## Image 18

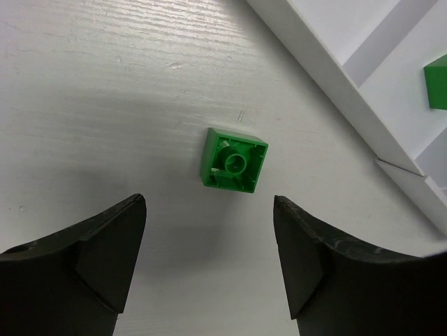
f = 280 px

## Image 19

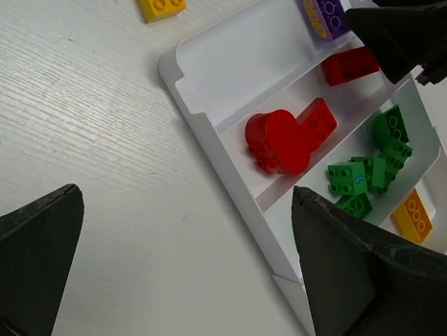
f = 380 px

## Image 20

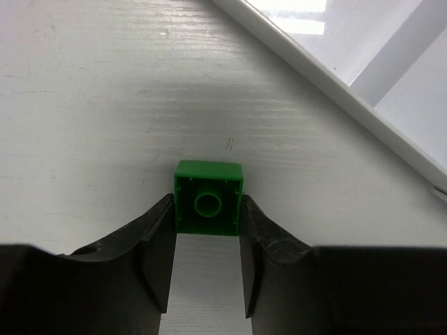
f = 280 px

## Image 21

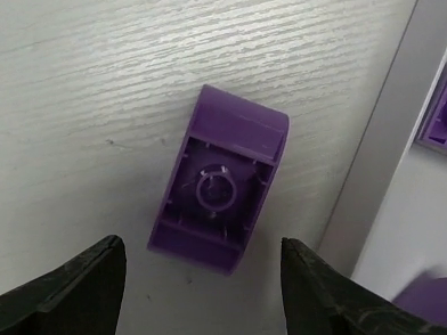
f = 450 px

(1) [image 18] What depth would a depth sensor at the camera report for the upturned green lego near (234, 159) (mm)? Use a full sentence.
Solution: The distance between the lens and the upturned green lego near (234, 159) is 165 millimeters.
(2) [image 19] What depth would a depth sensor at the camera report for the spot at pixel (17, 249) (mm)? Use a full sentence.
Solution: From the lens, the spot at pixel (17, 249) is about 95 millimeters away.
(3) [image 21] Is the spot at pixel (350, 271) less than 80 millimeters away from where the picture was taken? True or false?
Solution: False
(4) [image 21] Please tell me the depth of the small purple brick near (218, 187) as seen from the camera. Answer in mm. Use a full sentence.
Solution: The estimated depth of the small purple brick near (218, 187) from the camera is 148 millimeters.
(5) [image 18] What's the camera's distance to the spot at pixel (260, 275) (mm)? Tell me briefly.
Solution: The depth of the spot at pixel (260, 275) is 222 millimeters.
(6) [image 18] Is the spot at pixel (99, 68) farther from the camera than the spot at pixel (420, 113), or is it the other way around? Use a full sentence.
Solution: When the spot at pixel (99, 68) and the spot at pixel (420, 113) are compared by camera distance, the farther is the spot at pixel (420, 113).
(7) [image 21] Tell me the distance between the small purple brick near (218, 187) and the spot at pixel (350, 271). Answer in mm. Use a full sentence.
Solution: The distance separating the small purple brick near (218, 187) and the spot at pixel (350, 271) is roughly 50 millimeters.
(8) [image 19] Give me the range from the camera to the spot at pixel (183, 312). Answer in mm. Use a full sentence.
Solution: The spot at pixel (183, 312) lies at roughly 330 millimeters from the camera.
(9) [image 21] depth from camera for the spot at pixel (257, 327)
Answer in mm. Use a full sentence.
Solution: The spot at pixel (257, 327) has a depth from the camera of 177 millimeters.
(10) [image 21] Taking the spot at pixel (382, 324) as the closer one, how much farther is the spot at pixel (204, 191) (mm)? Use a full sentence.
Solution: The front-to-back separation from the spot at pixel (382, 324) back to the spot at pixel (204, 191) is 72 millimeters.
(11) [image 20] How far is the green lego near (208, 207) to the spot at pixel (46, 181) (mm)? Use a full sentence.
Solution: Measured in 3D, the distance from the green lego near (208, 207) to the spot at pixel (46, 181) is 92 millimeters.
